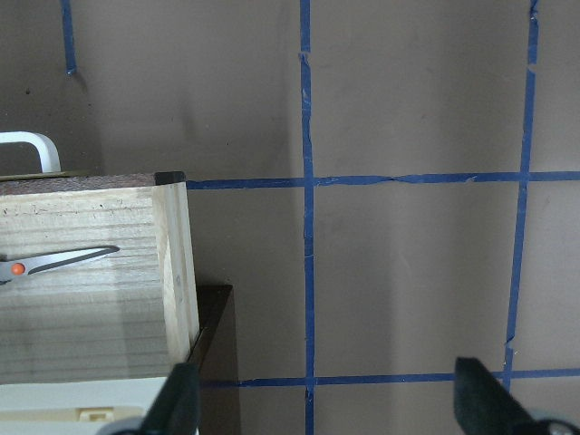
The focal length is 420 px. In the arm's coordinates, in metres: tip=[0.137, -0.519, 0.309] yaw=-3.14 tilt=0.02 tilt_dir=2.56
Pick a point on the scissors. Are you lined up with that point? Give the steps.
Scissors: at (13, 269)
Going straight down, the gripper lands at: (299, 235)
Error right in the picture: about -0.241 m
Error up in the picture: about -0.003 m
Picture right, in the arm's axes = (cos(yaw), sin(yaw)) = (cos(-3.14), sin(-3.14)) = (-1.000, -0.002)
Picture up, in the arm's axes = (-sin(yaw), cos(yaw)) = (0.002, -1.000)
Move = error right * picture right + error up * picture up = -0.241 * (-1.000, -0.002) + (-0.003) * (0.002, -1.000) = (0.241, 0.003) m
Target = tip + move = (0.137, -0.519) + (0.241, 0.003) = (0.378, -0.516) m
Length of the move = sqrt(0.241^2 + 0.003^2) = 0.241 m
Lined up (within 0.02 m)? 0.241 >= 0.02, so no
